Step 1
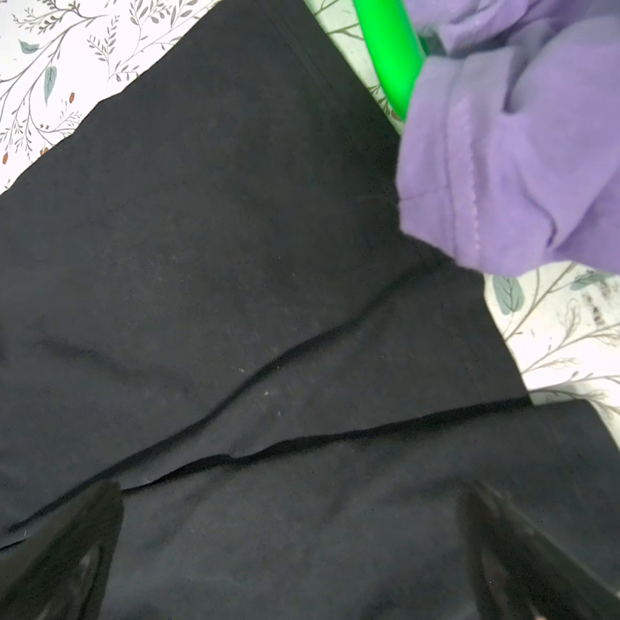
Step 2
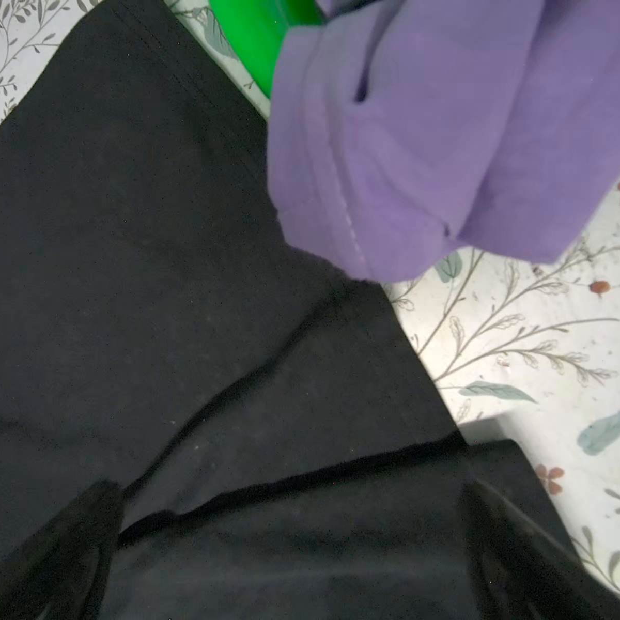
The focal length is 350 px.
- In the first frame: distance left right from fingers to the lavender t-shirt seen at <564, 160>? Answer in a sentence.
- With respect to the gripper tips, the lateral displacement of the lavender t-shirt seen at <564, 160> is 6.5 cm to the right.
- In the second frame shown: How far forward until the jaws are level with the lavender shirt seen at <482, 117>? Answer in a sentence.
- Along the tool axis, the lavender shirt seen at <482, 117> sits beyond the tool tip by 1.6 cm.
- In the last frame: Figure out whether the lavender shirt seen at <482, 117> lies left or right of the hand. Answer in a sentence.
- With respect to the fingers, the lavender shirt seen at <482, 117> is located on the right.
